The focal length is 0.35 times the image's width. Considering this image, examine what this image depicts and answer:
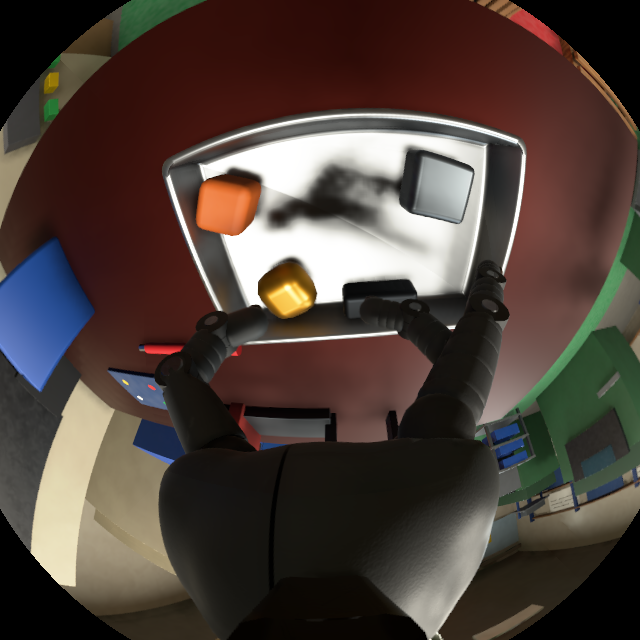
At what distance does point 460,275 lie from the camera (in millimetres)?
199

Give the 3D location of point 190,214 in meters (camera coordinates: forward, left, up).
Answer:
(0.134, 0.096, 0.078)

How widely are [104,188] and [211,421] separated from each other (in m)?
0.280

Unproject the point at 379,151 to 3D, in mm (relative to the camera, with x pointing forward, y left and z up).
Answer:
(131, -45, 127)

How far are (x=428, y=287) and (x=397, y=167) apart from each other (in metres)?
0.124

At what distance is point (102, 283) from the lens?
21.8 cm

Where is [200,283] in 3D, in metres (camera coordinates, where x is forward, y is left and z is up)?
(0.223, 0.133, 0.041)

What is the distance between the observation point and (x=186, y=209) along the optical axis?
0.422 ft

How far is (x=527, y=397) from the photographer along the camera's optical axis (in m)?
2.432

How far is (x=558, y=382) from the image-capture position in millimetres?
2019

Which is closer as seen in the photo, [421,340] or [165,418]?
[421,340]

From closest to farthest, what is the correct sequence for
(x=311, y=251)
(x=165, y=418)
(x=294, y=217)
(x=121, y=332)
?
(x=294, y=217), (x=311, y=251), (x=121, y=332), (x=165, y=418)

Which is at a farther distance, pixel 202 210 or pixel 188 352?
pixel 202 210

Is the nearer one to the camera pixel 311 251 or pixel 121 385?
pixel 311 251

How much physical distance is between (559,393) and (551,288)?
13.488 feet

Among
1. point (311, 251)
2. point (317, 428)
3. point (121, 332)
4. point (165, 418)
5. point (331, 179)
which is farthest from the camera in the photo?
point (165, 418)

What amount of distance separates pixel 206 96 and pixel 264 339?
229mm

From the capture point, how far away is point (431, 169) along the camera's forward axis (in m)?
0.113

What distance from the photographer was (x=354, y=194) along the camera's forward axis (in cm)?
15.7

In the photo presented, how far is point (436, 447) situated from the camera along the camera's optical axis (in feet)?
0.103

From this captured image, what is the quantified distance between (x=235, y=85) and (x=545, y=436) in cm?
630.6

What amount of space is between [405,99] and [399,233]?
11.9cm

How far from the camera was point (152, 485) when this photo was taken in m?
1.037
